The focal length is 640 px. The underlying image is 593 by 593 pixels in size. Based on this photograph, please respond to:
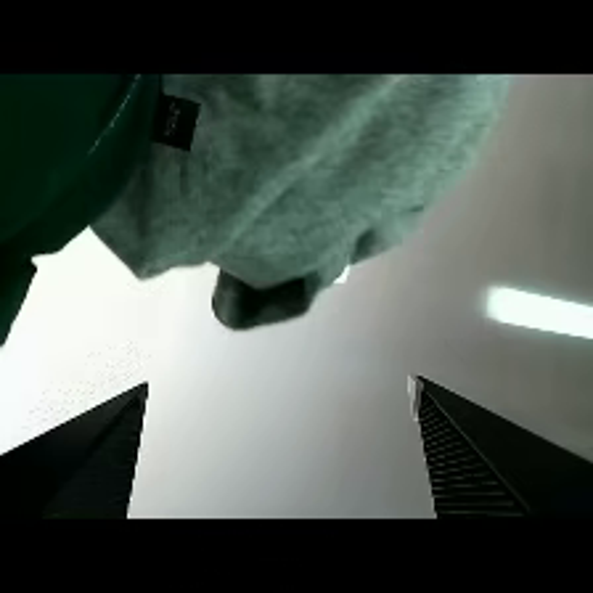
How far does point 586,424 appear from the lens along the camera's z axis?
15.83 inches

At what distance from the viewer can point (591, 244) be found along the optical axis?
0.390 meters

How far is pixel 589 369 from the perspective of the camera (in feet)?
1.304
